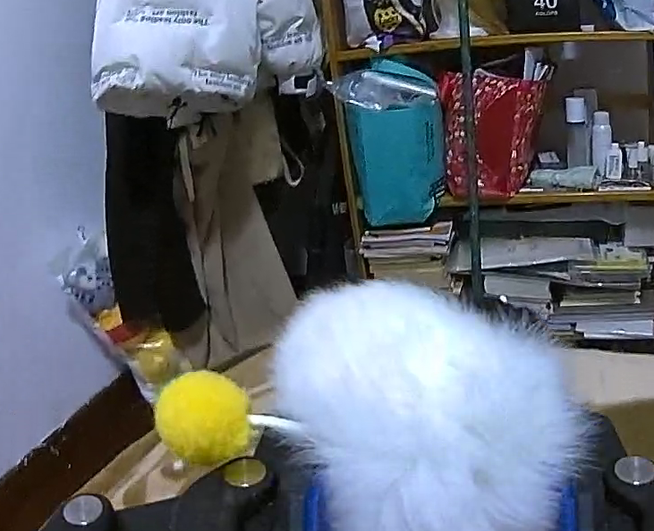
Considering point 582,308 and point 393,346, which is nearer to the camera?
point 393,346

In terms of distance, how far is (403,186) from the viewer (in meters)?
1.089

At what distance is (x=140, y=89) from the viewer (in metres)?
0.766

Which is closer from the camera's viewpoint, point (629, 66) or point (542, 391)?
point (542, 391)

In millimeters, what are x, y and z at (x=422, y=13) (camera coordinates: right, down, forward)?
(182, -515, 1037)

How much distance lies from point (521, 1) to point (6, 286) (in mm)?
1195

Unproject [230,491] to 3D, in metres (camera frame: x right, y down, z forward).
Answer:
(-0.017, 0.036, 0.082)

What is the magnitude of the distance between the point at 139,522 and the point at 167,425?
2.2 cm

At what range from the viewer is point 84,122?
46.44 inches

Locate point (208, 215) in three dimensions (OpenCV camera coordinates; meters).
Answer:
(-0.250, -0.100, 1.141)

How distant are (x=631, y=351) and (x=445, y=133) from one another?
2.132 ft

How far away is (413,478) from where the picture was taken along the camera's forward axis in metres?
0.084

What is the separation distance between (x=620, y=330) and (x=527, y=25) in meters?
0.680

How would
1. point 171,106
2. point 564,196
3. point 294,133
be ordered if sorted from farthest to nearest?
point 294,133 → point 564,196 → point 171,106

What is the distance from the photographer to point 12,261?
41.29 inches

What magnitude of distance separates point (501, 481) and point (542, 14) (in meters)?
1.045

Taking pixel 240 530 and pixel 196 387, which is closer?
pixel 240 530

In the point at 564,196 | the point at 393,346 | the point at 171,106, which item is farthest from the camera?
the point at 564,196

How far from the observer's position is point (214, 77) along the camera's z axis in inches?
32.56

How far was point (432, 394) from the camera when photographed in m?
0.088

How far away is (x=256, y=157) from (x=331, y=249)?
0.278m

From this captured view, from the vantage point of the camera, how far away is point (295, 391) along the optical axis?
3.84 inches

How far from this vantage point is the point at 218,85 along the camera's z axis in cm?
83.7
